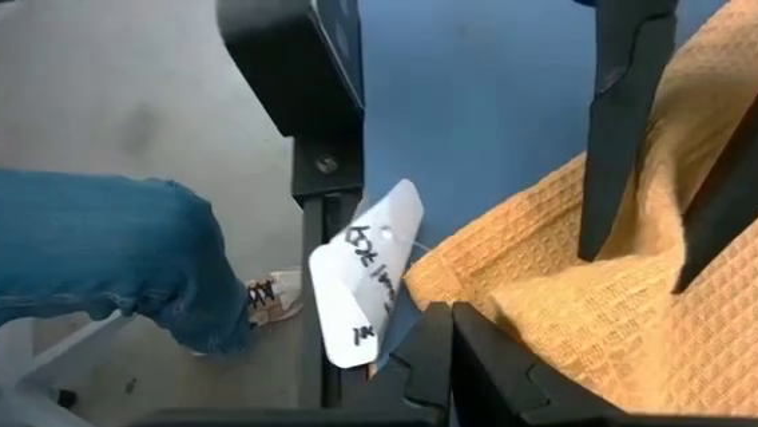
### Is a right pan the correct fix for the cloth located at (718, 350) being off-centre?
yes

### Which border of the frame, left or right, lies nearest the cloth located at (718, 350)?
right

